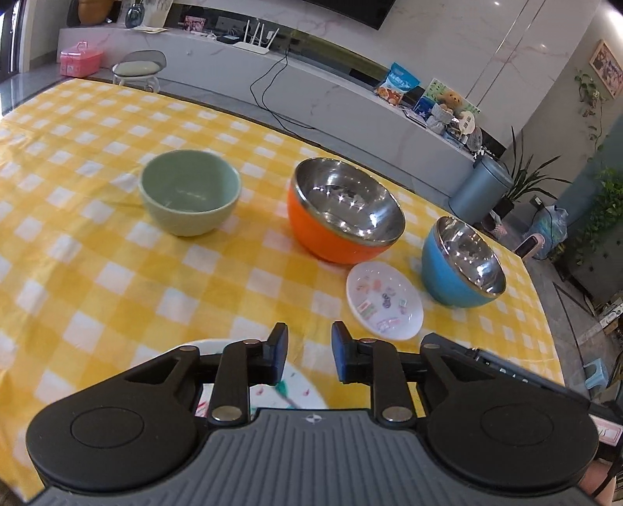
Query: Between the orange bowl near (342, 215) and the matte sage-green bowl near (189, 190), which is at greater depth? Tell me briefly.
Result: The orange bowl is more distant.
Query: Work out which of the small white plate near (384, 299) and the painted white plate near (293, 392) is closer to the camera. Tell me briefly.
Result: The painted white plate, I think.
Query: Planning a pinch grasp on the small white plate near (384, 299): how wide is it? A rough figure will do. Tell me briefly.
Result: Just about 94 mm.
